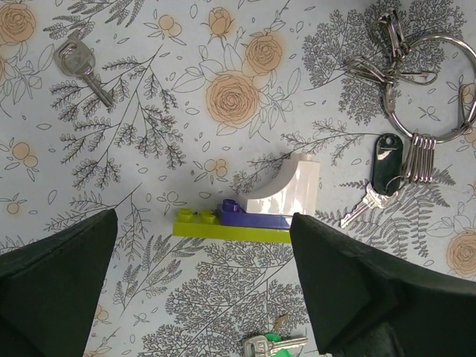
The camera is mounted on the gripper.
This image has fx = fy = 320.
### On a mirror-reversed display of this view, which side of the black key located at [389, 145] would the grey key located at [74, 55] show up on, right or left? Answer in JSON.
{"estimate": "right"}

### Is the black key located at [389, 145]'s center x pixel coordinate greater than the grey key located at [74, 55]'s? Answer in JSON.
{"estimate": "yes"}

